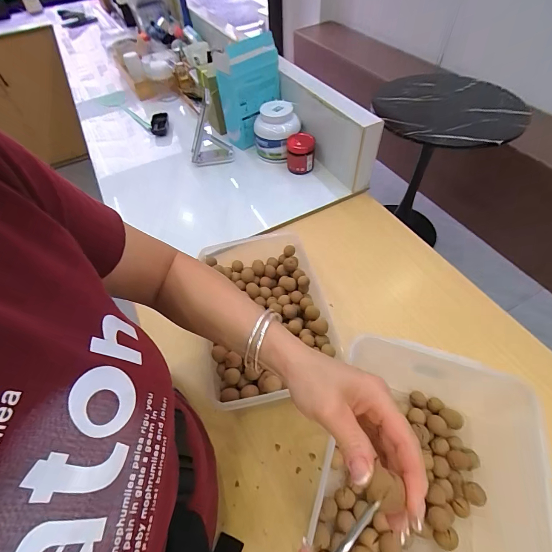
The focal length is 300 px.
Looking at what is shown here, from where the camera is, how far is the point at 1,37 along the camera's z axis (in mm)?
1548

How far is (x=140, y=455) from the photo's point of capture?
0.19 metres

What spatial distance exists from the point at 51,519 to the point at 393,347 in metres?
0.36

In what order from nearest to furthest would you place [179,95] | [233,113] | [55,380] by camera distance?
[55,380] < [233,113] < [179,95]

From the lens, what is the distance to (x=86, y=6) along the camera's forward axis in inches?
62.21

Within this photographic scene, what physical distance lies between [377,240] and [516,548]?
0.51 meters

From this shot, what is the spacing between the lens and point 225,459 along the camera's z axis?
0.43 metres

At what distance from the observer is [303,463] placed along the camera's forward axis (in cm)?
42.2

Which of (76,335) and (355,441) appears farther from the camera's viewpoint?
(355,441)

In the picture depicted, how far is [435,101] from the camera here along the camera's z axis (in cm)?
120.8

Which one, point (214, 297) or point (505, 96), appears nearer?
point (214, 297)

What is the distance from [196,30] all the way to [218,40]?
153 mm

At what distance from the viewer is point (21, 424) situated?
14.8 centimetres

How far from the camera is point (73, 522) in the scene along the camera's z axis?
15.1 centimetres

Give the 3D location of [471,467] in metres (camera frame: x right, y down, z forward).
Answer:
(0.252, 0.246, 0.385)

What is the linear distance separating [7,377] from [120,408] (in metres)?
0.06

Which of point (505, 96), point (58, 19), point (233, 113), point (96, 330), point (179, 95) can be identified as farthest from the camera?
point (58, 19)

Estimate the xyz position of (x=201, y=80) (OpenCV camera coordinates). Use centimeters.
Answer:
(-19.8, -51.8, 79.0)

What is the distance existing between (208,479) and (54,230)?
32.4cm

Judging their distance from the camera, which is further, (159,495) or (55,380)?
(159,495)

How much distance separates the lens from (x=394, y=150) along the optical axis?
45.50 inches

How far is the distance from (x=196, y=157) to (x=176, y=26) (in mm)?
711

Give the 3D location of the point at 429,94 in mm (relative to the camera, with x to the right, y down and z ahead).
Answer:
(626, -738, 1216)
